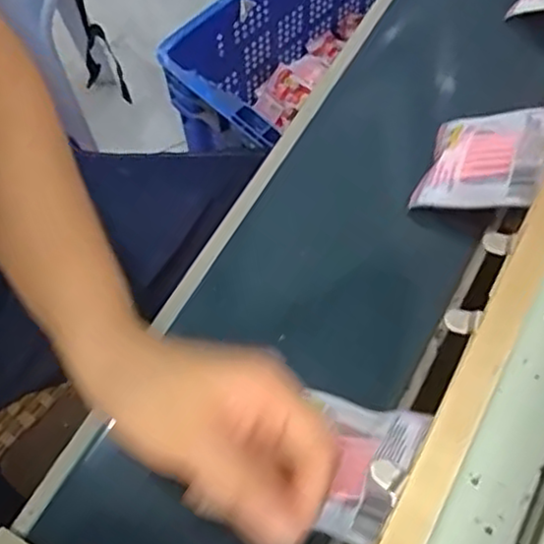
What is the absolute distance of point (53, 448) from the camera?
0.53 meters

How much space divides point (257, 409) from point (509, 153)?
0.22m

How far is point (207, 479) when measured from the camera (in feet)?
0.94

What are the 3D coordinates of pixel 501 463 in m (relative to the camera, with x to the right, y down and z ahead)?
(0.089, 0.075, 0.275)

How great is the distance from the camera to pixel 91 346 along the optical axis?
0.31 meters

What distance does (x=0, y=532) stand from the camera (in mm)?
357

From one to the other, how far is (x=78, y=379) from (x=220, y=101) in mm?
633

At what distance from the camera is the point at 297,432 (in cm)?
29.1

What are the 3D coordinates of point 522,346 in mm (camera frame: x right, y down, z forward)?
(106, 32, 298)

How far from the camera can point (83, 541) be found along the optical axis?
16.42 inches

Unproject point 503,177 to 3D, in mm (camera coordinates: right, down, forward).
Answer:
(132, -54, 403)

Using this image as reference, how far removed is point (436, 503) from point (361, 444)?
0.08 meters

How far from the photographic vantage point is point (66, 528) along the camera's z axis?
0.42m

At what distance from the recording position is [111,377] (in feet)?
0.98

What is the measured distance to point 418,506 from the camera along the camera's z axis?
0.875 ft
